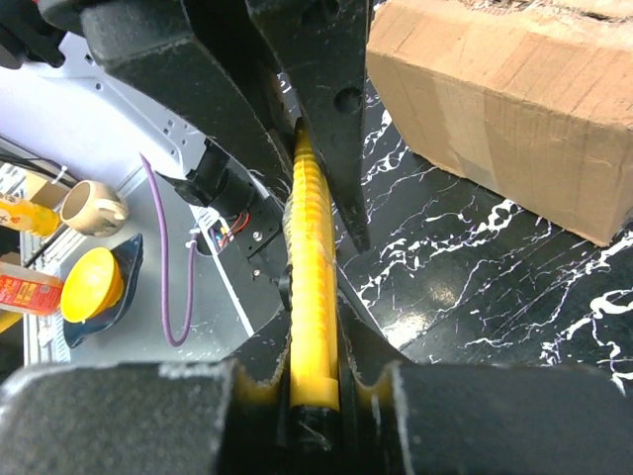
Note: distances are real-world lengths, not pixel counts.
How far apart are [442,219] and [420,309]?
0.352ft

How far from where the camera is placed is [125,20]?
0.072 m

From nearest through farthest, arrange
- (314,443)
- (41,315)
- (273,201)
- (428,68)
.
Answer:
1. (314,443)
2. (428,68)
3. (273,201)
4. (41,315)

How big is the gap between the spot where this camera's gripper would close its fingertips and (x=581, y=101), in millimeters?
213

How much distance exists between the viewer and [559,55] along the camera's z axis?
0.837 ft

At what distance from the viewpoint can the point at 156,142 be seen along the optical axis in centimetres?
39.5

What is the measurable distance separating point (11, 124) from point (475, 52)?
0.744 meters

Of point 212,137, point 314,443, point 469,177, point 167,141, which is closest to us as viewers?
point 314,443

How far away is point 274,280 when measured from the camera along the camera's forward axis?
0.523m

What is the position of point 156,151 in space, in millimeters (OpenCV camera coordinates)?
(-174, -95, 409)

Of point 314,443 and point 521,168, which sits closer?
point 314,443

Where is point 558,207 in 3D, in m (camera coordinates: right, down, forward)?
(0.214, -0.031, 0.346)

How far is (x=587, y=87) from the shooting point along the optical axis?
0.238 metres

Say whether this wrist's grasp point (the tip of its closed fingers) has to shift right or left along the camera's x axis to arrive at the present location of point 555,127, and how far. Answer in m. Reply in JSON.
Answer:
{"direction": "right", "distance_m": 0.158}

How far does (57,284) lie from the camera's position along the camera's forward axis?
2.439 ft

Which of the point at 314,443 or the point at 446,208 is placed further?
the point at 446,208

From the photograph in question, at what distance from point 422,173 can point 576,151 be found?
225 millimetres

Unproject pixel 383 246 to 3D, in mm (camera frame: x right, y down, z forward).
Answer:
(76, 6, 468)

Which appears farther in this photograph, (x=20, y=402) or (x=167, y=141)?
(x=167, y=141)

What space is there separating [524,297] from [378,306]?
5.94 inches

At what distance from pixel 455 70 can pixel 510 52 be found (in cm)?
3.9

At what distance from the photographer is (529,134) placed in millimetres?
281

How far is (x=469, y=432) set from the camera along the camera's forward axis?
3.0 cm

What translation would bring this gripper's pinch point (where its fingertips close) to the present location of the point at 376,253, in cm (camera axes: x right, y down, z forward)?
(6.9, -0.5, 32.0)

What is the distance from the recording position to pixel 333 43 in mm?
80

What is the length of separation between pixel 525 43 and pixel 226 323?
459 millimetres

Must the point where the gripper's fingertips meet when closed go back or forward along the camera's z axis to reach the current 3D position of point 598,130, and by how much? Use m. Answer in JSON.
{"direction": "forward", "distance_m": 0.083}
